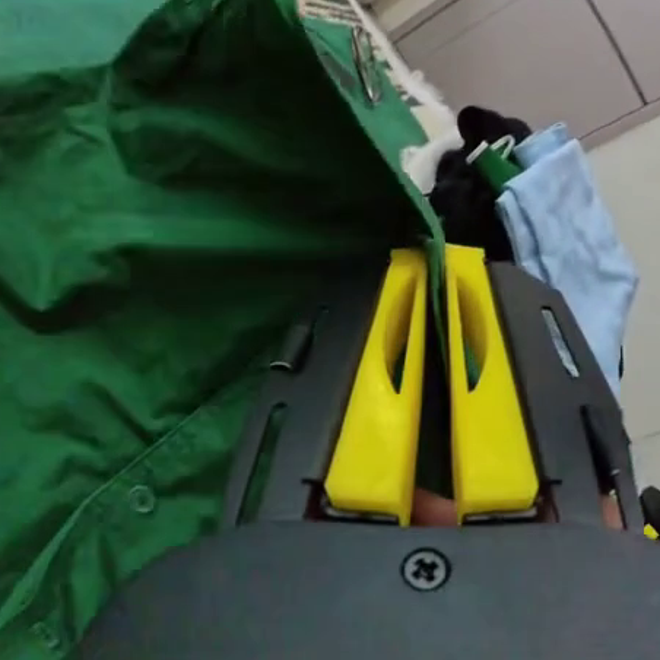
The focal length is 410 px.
Is the spot at pixel (574, 91) nearer the camera than the spot at pixel (539, 562), or is it the reverse? The spot at pixel (539, 562).
Is the spot at pixel (611, 75) nearer the camera than the spot at pixel (649, 590), or is it the reverse? The spot at pixel (649, 590).
Give me the depth of the spot at pixel (641, 196). I need it in m. Around 1.73 m.
Report the depth value at the spot at pixel (530, 59). I need it in m. Around 1.71 m.
Depth to the spot at pixel (403, 10), please. I need it in m. Around 1.88 m.
